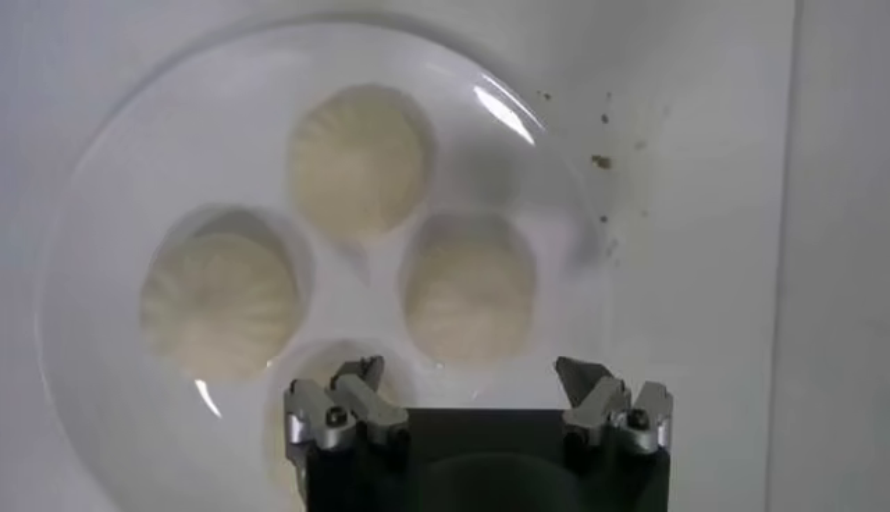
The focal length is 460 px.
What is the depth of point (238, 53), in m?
0.253
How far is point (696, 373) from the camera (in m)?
0.325
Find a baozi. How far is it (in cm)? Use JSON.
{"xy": [359, 160], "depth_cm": 27.6}
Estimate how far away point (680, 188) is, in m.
0.319
